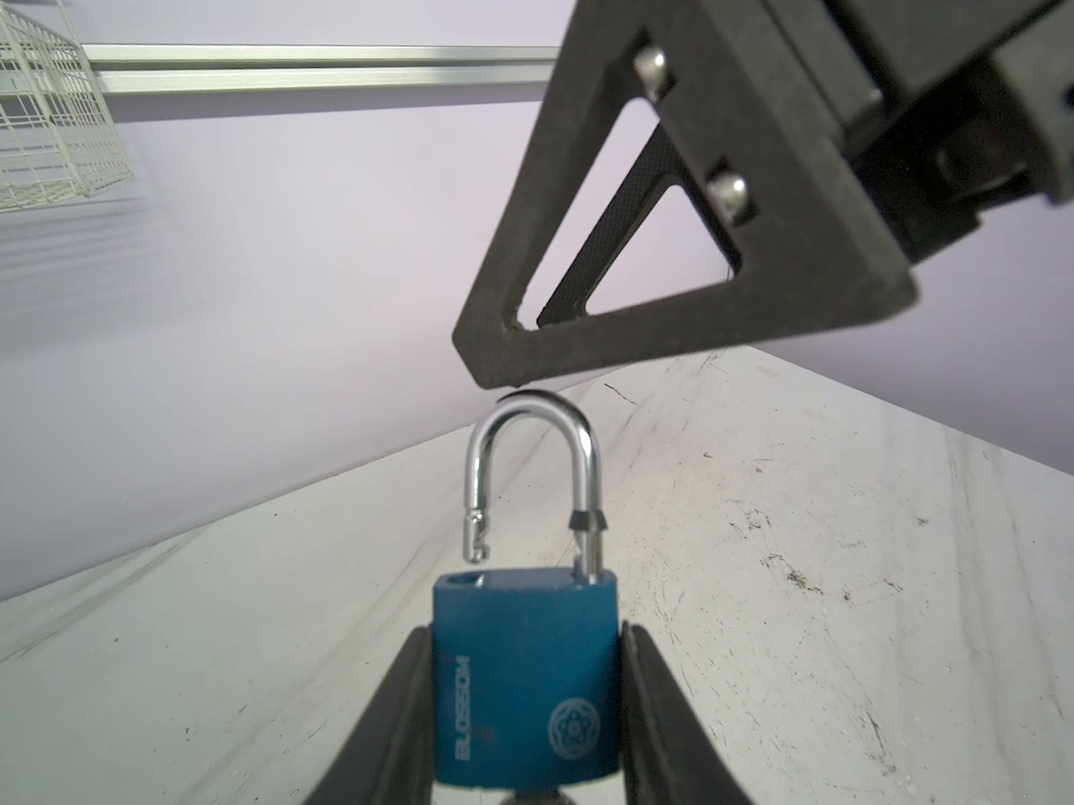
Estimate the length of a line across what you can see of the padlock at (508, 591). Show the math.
Actual size ≈ 3.6 cm
Edge pixels: (433, 593), (616, 589)
Apparent size = sqrt((616 - 433)^2 + (593 - 589)^2) = 183 px
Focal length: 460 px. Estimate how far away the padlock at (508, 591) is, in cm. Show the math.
Depth = focal length * actual size / apparent size = 460 * 3.6 / 183 = 9.0 cm
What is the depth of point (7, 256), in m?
0.37
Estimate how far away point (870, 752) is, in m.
0.29
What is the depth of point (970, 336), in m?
0.56
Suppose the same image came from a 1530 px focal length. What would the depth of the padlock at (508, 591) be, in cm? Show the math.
Depth = focal length * actual size / apparent size = 1530 * 3.6 / 183 = 30.1 cm
